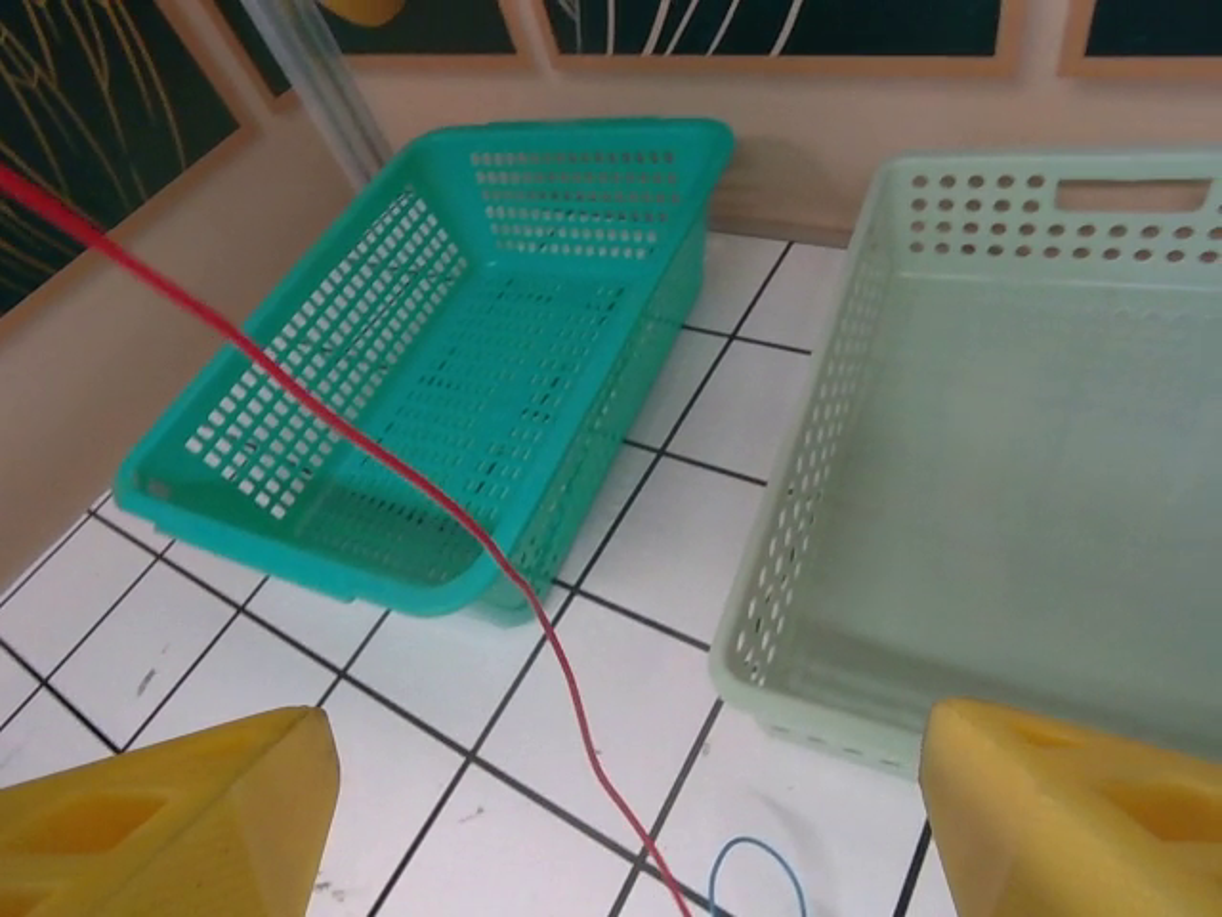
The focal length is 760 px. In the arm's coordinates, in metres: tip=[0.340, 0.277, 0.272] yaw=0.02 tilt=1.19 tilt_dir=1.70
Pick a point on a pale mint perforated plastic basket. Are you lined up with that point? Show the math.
Pale mint perforated plastic basket: at (990, 524)
Spot straight below the gripper: below the picture
Offset right in the picture ≈ 0.122 m
Offset up in the picture ≈ 0.184 m
Picture right, in the arm's axes = (cos(yaw), sin(yaw)) = (cos(0.02), sin(0.02)) = (1.000, 0.020)
Picture up, in the arm's axes = (-sin(yaw), cos(yaw)) = (-0.020, 1.000)
Move = offset right × picture right + offset up × picture up = 0.122 × (1.000, 0.020) + 0.184 × (-0.020, 1.000) = (0.118, 0.186) m
Goal = tip + move = (0.340, 0.277) + (0.118, 0.186) = (0.458, 0.463) m
Distance to move = √(0.118² + 0.186²) = 0.220 m
Lined up (within 0.02 m)? 0.220 ≥ 0.02, so no
